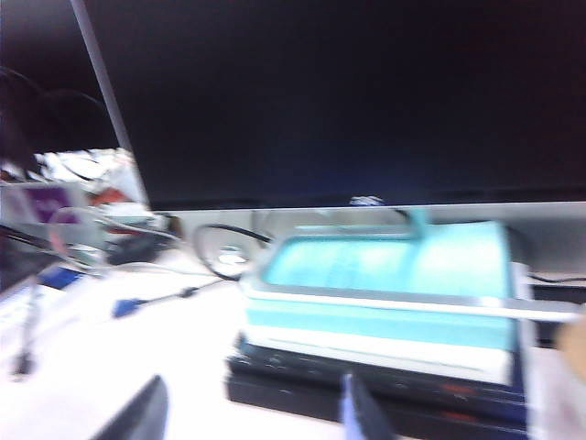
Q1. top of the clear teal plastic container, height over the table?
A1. It reaches 9.9 centimetres.

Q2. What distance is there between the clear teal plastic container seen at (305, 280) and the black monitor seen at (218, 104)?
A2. It comes to 20.2 centimetres.

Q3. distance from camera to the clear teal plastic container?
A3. Depth: 45.0 centimetres.

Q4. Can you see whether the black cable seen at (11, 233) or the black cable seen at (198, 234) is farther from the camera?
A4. The black cable seen at (11, 233) is further.

